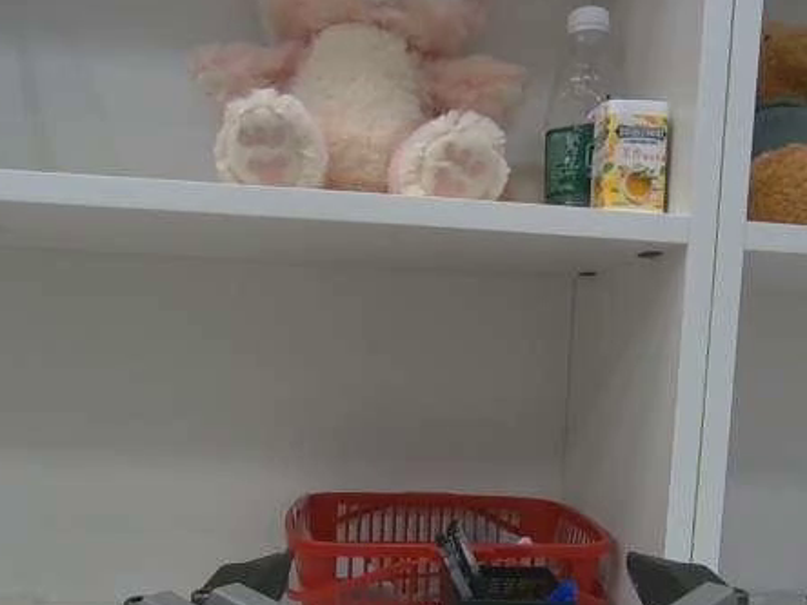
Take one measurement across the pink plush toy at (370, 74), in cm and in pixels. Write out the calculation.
Actual span ~ 24.5 cm
Edges: (195, 66), (521, 82)
Apparent span = sqrt((521 - 195)**2 + (82 - 66)**2) = 326 px
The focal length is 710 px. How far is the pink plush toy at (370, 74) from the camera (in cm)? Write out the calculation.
Distance = focal length * actual span / apparent span = 710 * 24.5 / 326 = 53.4 cm
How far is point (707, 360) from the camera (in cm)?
45.4
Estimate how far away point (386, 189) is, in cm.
51.8
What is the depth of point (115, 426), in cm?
65.8
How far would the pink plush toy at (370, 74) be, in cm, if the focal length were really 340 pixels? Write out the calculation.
Distance = focal length * actual span / apparent span = 340 * 24.5 / 326 = 25.6 cm
